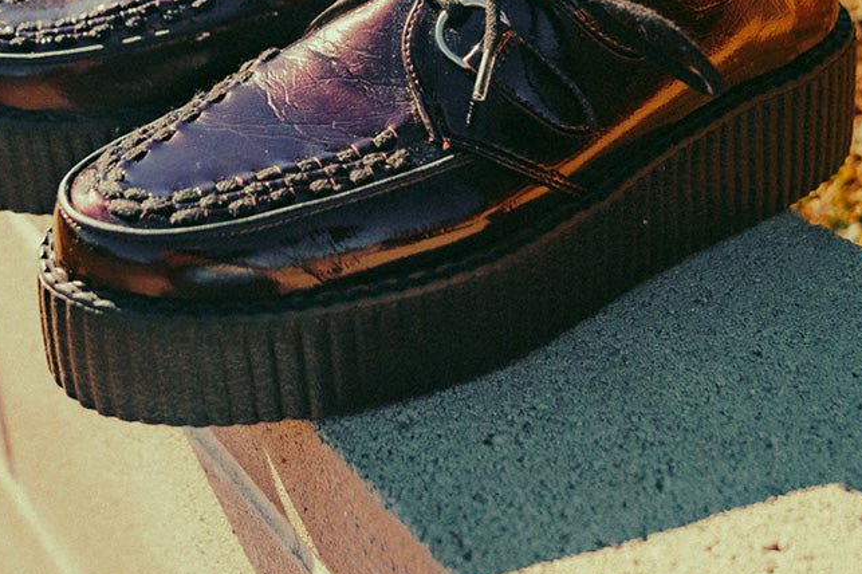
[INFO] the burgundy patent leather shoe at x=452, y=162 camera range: 0.689 meters
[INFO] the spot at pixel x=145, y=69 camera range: 0.770 meters
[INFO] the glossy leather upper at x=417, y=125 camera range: 0.691 meters
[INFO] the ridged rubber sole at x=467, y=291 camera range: 0.693 meters
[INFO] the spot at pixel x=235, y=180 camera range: 0.681 meters
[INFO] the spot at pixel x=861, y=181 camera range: 0.897 meters
